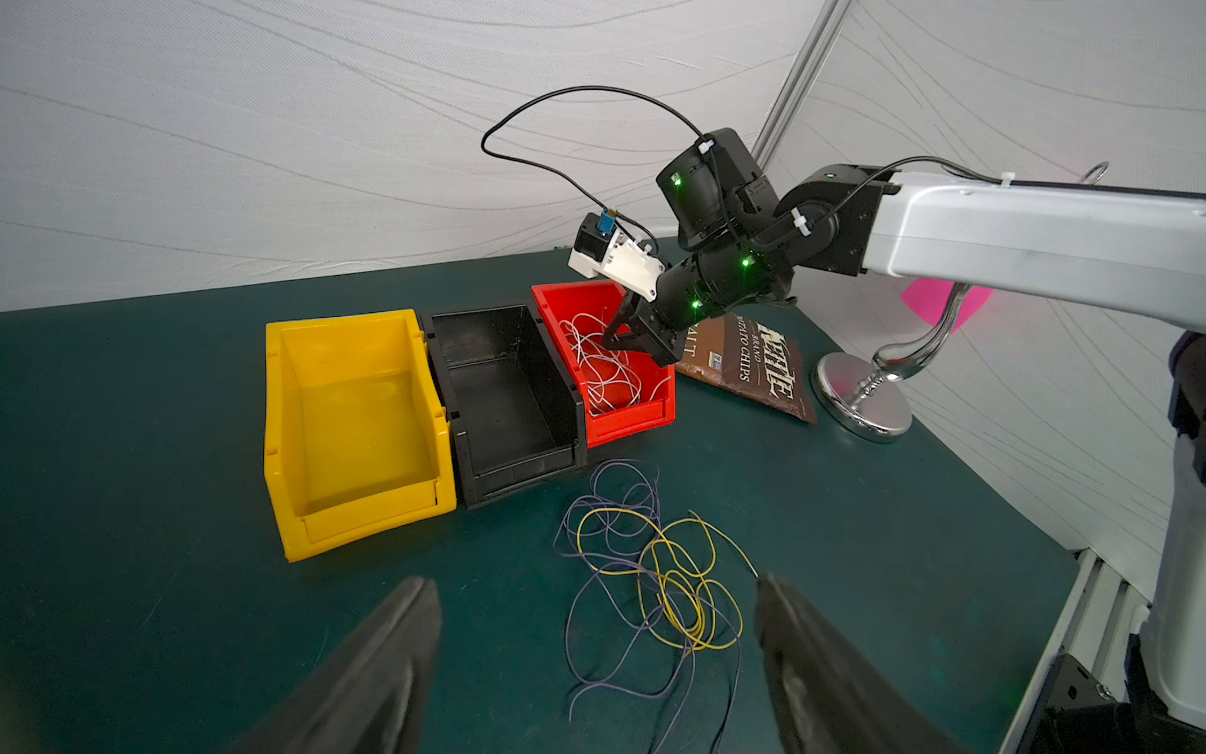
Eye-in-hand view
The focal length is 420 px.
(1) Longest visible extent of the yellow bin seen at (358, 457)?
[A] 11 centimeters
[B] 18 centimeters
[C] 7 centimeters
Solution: [B] 18 centimeters
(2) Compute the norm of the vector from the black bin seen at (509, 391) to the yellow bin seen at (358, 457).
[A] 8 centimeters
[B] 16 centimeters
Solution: [B] 16 centimeters
